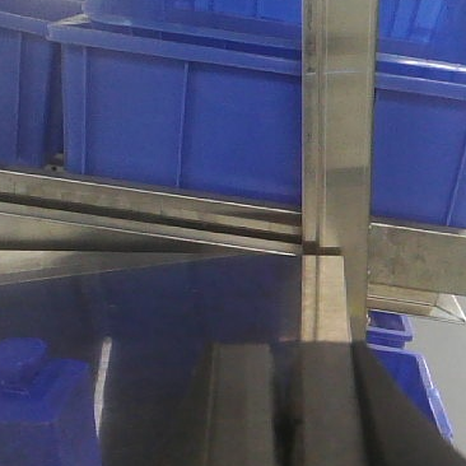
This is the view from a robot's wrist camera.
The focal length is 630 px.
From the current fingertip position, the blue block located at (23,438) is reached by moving 104 millimeters to the left, 104 millimeters down and 104 millimeters forward.
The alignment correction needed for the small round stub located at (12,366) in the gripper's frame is 112 millimeters to the left and 81 millimeters down.
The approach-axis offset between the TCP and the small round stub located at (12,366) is 121 millimeters.
